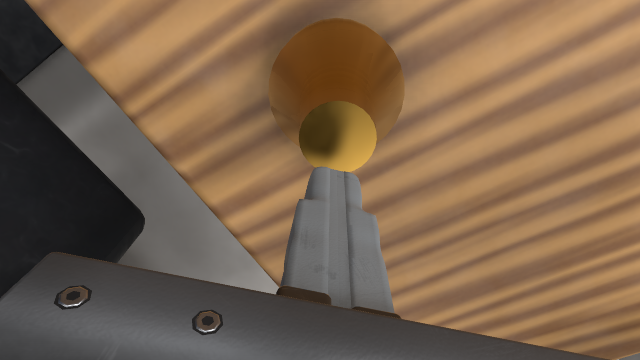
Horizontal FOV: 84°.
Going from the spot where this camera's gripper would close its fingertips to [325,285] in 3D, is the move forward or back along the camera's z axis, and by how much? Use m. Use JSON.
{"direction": "back", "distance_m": 0.066}

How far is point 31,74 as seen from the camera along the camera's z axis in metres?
1.118

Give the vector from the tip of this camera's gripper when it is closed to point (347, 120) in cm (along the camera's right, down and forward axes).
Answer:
(0.8, -3.1, 0.8)

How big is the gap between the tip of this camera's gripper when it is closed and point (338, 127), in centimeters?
3.0

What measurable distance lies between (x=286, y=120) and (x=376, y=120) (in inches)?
2.20

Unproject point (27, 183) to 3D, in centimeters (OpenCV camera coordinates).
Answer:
(-44.2, 0.5, 53.8)

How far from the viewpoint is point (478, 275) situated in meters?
0.342

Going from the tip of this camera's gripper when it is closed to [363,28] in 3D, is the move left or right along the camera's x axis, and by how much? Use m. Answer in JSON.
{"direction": "right", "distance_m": 0.021}

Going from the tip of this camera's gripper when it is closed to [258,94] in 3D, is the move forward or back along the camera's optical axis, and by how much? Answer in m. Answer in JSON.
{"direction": "forward", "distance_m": 0.115}

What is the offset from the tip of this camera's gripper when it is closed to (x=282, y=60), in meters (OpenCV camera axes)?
(-0.028, -0.077, 0.066)

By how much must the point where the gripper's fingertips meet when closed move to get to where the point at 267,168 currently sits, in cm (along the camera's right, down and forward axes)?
(-4.8, -1.4, 14.3)

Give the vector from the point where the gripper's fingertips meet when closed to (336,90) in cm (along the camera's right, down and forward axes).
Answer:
(0.3, -4.7, 1.6)

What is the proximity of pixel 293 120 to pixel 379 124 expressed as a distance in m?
0.049

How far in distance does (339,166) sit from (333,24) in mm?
96

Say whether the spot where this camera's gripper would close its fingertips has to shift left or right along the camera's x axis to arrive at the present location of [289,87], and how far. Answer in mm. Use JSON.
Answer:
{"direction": "left", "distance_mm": 22}

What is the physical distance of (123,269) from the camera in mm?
62

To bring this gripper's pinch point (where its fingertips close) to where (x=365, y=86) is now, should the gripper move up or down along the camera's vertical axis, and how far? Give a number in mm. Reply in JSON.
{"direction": "up", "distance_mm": 53}

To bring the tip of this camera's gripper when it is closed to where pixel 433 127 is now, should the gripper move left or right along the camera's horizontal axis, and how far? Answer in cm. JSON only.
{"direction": "right", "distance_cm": 8.3}

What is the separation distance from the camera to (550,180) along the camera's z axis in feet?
0.960

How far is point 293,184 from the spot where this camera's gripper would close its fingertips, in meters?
0.152
